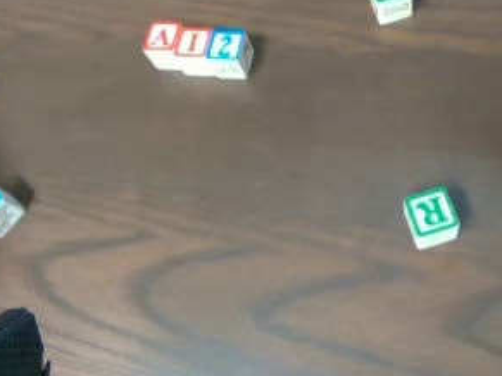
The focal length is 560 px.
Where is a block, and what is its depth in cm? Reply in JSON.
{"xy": [426, 207], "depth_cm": 37.8}
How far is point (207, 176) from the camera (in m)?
0.453
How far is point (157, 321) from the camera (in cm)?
41.0
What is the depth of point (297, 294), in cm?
39.9
